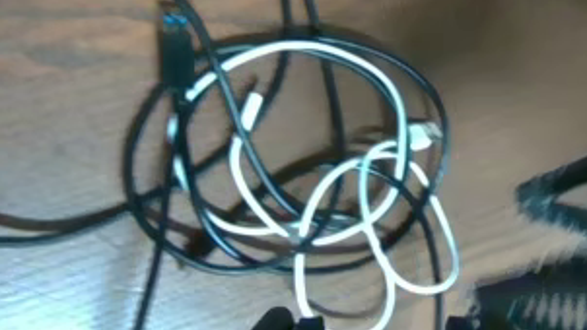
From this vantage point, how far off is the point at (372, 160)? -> ~349 millimetres
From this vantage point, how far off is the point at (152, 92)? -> ~304 millimetres
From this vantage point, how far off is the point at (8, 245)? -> ~285 millimetres
